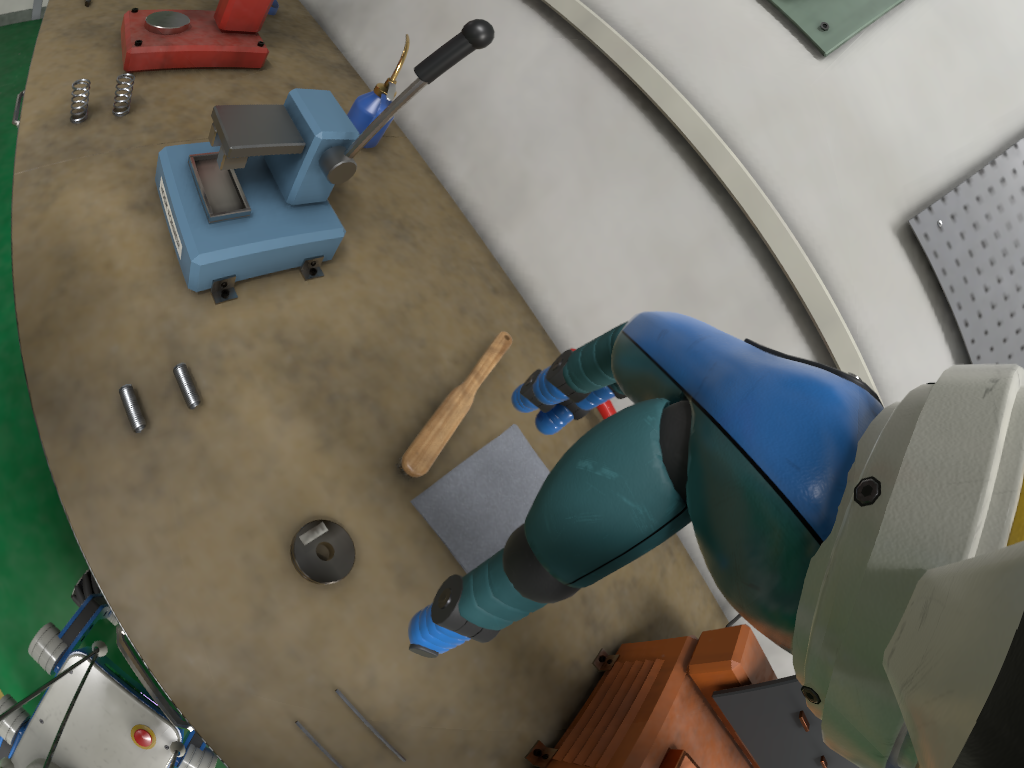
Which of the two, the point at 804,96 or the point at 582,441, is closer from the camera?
the point at 582,441

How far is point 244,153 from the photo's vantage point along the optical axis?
332 mm

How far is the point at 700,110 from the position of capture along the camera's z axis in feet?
1.604

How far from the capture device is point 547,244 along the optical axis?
0.704 meters

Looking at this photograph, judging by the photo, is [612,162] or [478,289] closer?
[612,162]

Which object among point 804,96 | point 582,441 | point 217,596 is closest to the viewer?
point 582,441

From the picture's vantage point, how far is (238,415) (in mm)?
371

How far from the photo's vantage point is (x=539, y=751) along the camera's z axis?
37.8 centimetres

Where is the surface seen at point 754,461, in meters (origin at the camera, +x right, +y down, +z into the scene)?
(0.037, 0.012, 0.059)

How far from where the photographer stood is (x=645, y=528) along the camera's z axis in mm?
82

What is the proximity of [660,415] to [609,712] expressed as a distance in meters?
0.489

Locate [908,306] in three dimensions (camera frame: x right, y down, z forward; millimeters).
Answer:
(525, -103, 412)

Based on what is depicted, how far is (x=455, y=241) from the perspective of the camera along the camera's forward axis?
71.2 centimetres

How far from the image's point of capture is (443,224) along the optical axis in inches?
28.09

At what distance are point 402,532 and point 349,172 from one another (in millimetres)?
385

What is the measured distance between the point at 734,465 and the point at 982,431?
38 millimetres

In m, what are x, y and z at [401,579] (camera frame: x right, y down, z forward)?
(-0.111, 0.196, 0.403)

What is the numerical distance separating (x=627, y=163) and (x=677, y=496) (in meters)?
0.624

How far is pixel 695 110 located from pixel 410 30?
616mm

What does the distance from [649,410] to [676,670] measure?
484 mm

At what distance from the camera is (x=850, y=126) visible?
37.9 centimetres

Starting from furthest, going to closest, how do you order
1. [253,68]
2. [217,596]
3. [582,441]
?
[253,68] → [217,596] → [582,441]
